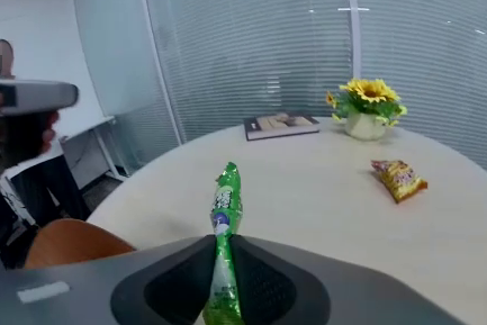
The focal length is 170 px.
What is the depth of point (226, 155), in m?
0.472
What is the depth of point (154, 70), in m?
1.029
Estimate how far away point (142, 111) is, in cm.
127.3
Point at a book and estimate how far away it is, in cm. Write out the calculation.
Pixel: (280, 126)
Endpoints: (244, 129), (316, 120)
Apparent size = √((316 - 244)² + (129 - 120)²) = 73 px
Actual size ≈ 24.3 cm
Depth = focal length × actual size / apparent size = 170 × 24.3 / 73 = 56.6 cm
